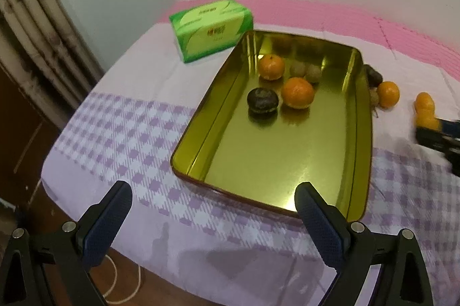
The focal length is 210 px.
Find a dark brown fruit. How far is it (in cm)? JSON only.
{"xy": [262, 100], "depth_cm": 23.3}
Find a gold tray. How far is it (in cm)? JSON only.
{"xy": [248, 158], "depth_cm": 21.9}
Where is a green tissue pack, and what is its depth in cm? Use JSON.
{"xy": [207, 29], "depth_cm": 30.6}
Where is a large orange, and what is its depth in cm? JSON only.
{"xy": [270, 64], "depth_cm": 26.2}
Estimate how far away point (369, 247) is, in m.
0.049
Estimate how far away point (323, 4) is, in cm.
40.1
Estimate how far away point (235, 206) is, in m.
0.190
